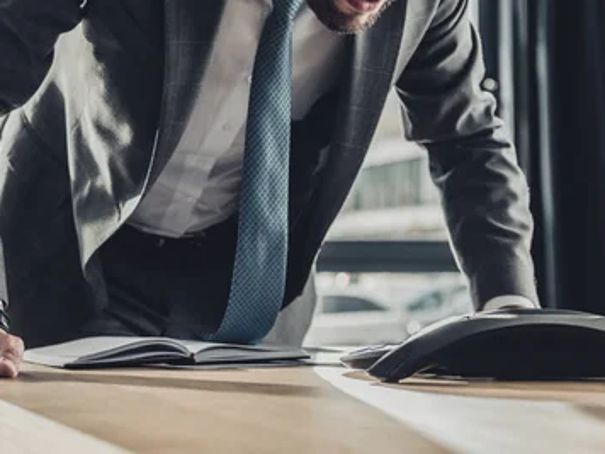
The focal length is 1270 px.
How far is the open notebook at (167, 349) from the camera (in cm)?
99.4
